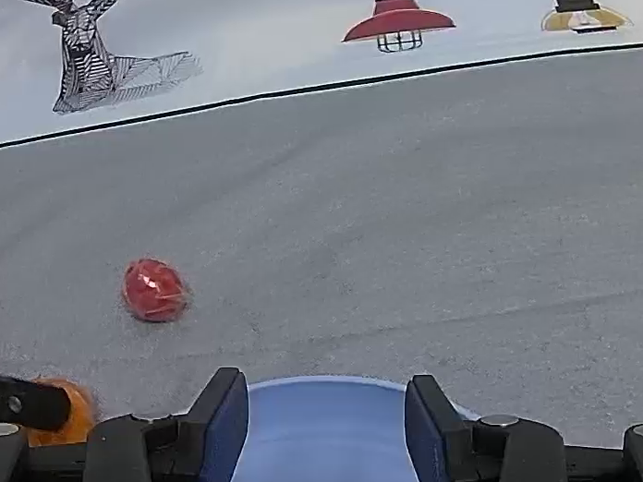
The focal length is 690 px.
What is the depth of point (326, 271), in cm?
35.1
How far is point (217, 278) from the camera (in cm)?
36.3
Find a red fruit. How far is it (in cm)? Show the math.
Pixel: (155, 293)
Endpoints: (123, 290), (187, 290)
Span in the image = 187 − 123 = 64 px
Actual span ≈ 3.3 cm
Depth = focal length × actual span ÷ span in the image = 690 × 3.3 ÷ 64 = 35.6 cm
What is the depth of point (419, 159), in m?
0.40
